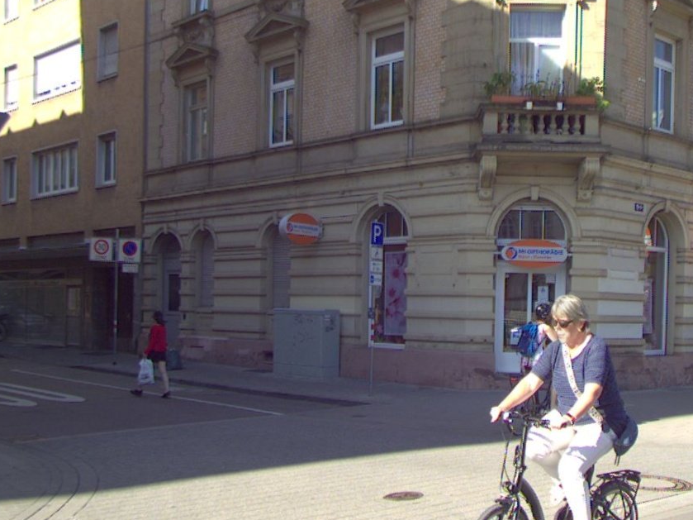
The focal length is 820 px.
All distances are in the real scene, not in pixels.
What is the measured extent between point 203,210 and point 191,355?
12.4 ft

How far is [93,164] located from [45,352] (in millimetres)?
5819

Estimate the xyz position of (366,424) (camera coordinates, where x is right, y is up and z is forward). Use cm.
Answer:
(28, -224, 1150)

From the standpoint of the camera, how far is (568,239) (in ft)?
53.3

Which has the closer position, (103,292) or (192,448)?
(192,448)

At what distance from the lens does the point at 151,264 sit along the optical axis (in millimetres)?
24161

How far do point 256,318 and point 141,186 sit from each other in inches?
253

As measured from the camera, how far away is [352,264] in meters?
18.5

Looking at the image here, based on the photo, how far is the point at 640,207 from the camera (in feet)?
54.8

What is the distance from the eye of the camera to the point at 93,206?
87.0ft

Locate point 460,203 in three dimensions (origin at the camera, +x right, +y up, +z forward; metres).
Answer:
(2.29, 1.07, 16.31)

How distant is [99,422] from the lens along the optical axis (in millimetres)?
11556

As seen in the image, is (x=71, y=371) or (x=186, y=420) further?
(x=71, y=371)

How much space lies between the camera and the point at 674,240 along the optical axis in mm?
17998

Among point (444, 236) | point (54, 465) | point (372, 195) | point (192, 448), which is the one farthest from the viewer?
point (372, 195)

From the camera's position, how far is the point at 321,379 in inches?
700

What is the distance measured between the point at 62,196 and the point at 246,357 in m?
10.9

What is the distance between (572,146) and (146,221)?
1362 centimetres

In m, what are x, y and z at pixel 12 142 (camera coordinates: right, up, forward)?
(-11.97, 4.03, 30.67)

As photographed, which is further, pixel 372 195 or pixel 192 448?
pixel 372 195

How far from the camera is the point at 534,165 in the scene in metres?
16.1

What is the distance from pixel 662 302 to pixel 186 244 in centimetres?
1252

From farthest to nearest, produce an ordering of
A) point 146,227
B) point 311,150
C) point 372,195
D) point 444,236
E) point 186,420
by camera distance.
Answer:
point 146,227, point 311,150, point 372,195, point 444,236, point 186,420
